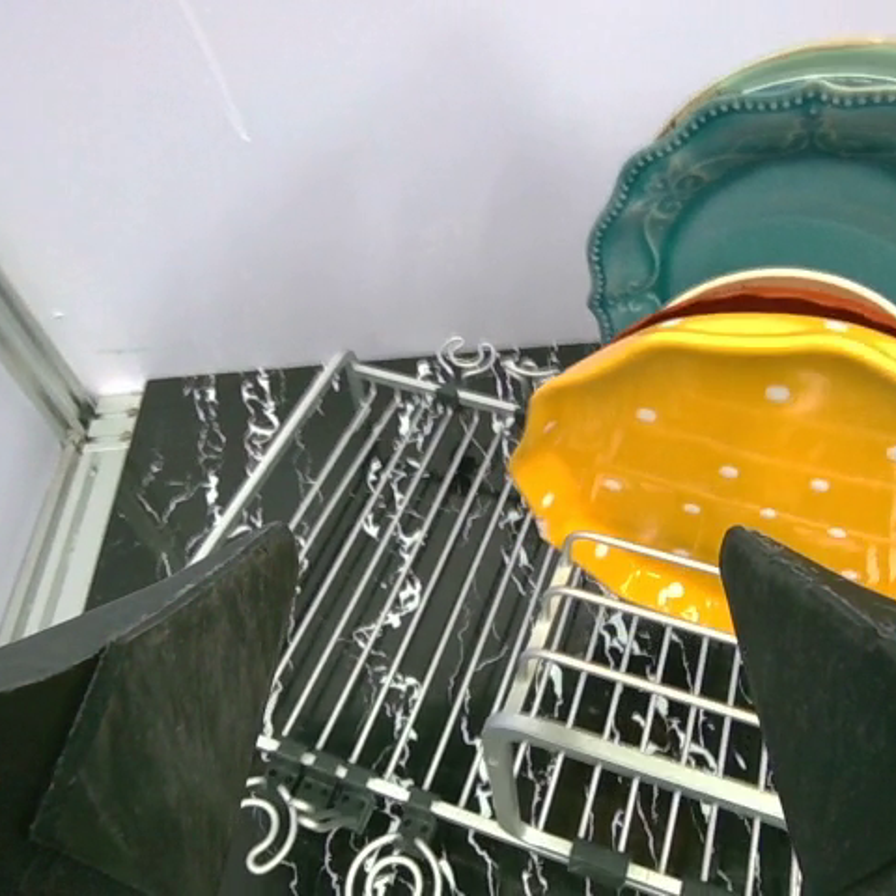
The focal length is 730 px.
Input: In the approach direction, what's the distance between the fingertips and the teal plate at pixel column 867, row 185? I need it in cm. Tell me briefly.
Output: About 19.5 cm.
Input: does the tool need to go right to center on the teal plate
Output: Yes
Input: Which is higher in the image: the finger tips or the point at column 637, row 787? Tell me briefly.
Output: The finger tips are higher in the image.
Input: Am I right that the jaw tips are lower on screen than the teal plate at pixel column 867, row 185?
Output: Yes.
